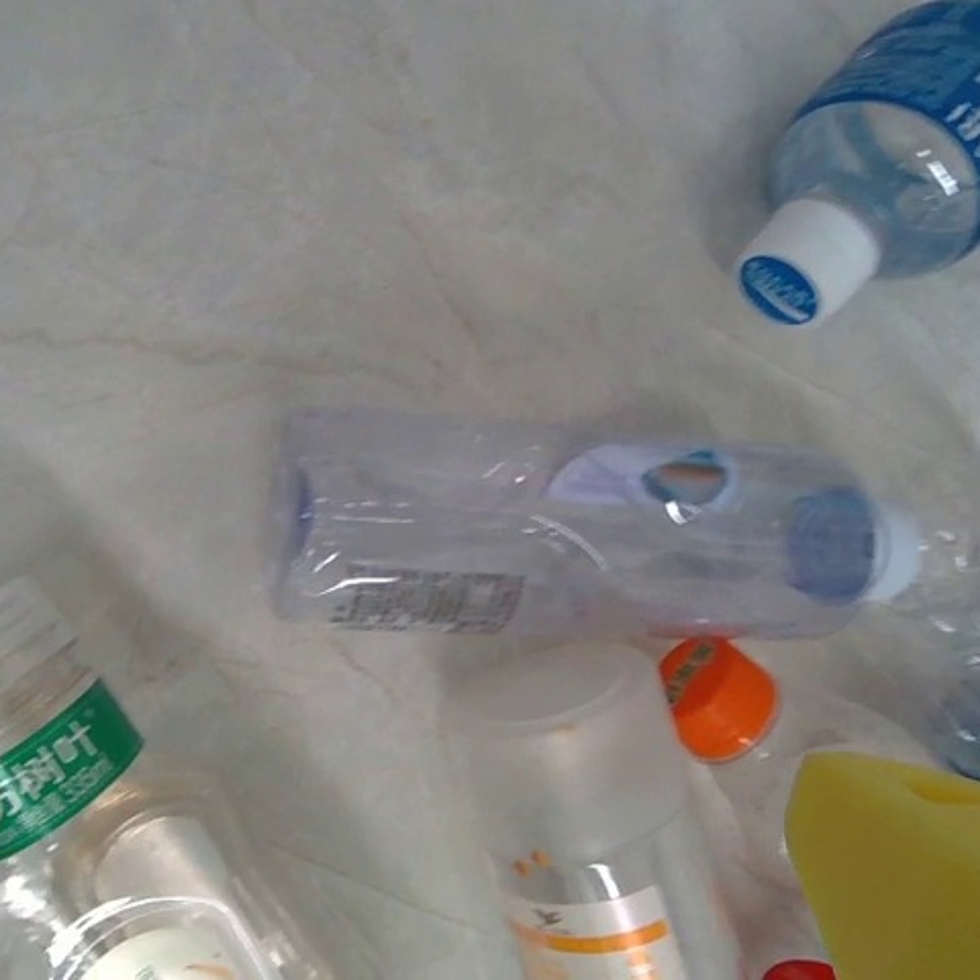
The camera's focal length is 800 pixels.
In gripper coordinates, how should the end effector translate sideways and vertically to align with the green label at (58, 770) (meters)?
0.066 left, then 0.049 down

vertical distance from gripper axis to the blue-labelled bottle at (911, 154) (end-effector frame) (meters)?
0.061 up

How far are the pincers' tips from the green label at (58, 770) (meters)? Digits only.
0.097

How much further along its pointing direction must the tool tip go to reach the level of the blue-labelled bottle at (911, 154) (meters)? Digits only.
0.158

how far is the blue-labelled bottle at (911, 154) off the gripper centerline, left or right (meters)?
0.139 right

